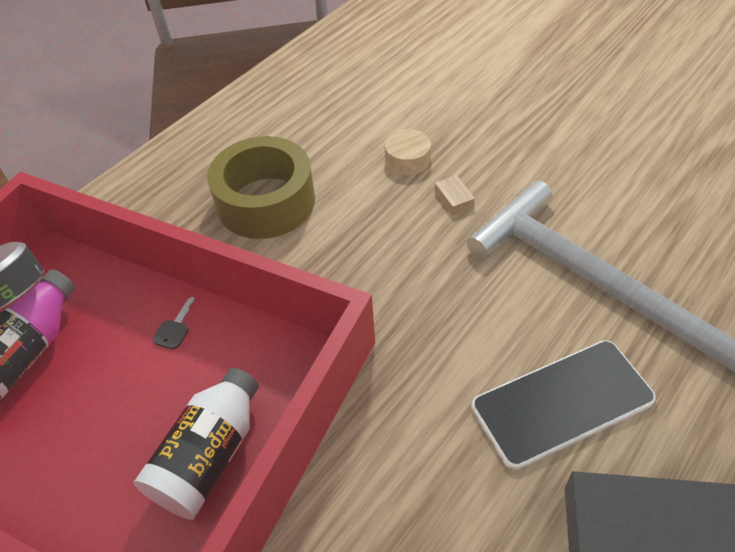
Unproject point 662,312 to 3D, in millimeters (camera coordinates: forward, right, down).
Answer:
(628, 268, 33)

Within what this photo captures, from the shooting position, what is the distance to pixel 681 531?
49.5 cm

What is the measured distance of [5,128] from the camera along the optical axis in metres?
2.23

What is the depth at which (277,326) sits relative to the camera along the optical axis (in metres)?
0.66

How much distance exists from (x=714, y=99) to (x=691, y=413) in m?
0.45

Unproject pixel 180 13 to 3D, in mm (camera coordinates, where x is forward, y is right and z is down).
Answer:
(2617, -707, -992)

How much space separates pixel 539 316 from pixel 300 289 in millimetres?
230

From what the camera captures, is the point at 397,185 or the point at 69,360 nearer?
the point at 69,360

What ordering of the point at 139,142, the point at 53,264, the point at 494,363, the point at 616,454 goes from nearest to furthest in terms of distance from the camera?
1. the point at 616,454
2. the point at 494,363
3. the point at 53,264
4. the point at 139,142

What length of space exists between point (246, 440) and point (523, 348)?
26.2cm

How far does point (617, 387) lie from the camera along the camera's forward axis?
59.9 centimetres

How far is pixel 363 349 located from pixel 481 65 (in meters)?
0.48

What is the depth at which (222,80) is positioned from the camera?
1.56 metres

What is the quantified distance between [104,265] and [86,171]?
1.51m

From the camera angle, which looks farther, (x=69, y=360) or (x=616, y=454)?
(x=69, y=360)

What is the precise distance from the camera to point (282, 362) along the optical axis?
638mm

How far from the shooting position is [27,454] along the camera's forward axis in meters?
0.59

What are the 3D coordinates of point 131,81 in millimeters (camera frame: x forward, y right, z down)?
(2360, -803, -662)

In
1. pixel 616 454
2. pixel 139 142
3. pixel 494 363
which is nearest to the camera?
pixel 616 454

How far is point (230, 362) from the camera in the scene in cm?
64.0

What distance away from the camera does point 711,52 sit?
905 mm

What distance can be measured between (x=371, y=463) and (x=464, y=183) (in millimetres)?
344

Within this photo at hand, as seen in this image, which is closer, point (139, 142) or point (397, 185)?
point (397, 185)
